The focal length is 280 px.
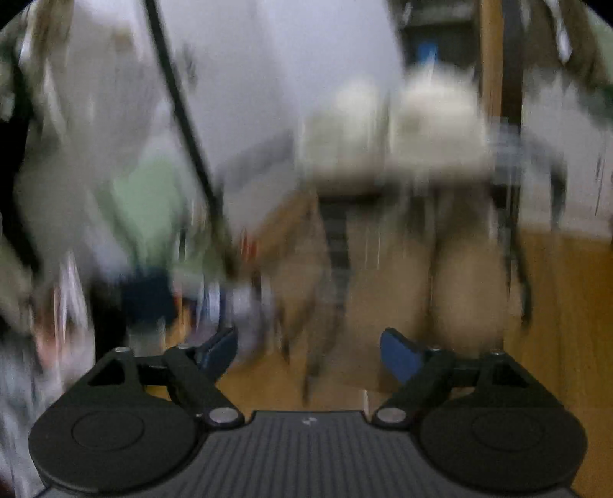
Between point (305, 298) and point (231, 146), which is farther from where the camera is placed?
point (231, 146)

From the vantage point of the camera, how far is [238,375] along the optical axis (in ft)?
2.470

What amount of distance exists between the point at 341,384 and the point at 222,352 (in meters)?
0.629

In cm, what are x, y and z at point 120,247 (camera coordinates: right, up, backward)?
(-73.2, 5.6, -95.2)

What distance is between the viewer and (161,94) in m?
1.059

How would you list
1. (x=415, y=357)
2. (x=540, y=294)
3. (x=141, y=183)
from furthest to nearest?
1. (x=141, y=183)
2. (x=540, y=294)
3. (x=415, y=357)

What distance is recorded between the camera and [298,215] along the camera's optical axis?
5.401 ft

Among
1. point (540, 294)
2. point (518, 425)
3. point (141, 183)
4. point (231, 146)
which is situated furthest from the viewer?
point (231, 146)

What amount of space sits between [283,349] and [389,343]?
0.740 meters

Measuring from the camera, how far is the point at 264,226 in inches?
63.90

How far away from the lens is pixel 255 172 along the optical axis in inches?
61.91

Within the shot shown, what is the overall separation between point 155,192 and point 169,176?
0.106m

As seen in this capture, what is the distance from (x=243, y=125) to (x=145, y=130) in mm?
577

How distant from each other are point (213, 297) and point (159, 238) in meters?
0.348

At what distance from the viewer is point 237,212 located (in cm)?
148.3

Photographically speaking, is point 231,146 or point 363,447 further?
point 231,146

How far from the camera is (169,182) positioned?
3.703ft

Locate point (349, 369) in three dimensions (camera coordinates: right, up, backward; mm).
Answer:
(109, -277, -700)

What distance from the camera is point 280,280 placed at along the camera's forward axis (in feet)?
3.680

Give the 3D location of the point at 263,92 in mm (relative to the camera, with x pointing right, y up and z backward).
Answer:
(-272, 1040, -1531)

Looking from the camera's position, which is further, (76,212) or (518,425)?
(76,212)

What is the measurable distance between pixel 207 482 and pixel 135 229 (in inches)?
47.01

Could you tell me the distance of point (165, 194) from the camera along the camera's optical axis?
1.119 m
